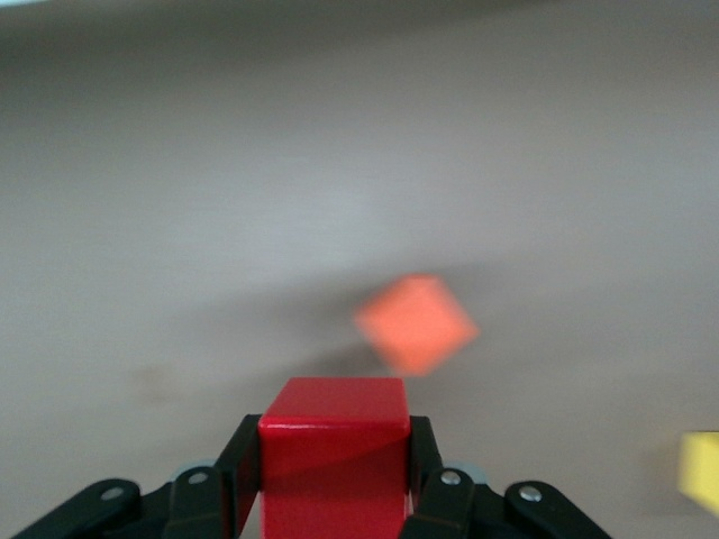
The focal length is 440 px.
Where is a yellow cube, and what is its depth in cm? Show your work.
Pixel: (700, 446)
Opposite edges: (698, 432), (698, 503)
Size in pixels = 503 - 432 = 71 px
True size ≈ 5.8 cm
Distance from the camera = focal length · true size / size in pixels = 440 · 5.8 / 71 = 35.9 cm
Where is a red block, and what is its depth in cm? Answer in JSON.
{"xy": [333, 432], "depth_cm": 13.6}
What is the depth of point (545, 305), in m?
0.335
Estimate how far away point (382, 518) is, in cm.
13.8
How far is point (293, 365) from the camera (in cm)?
32.5
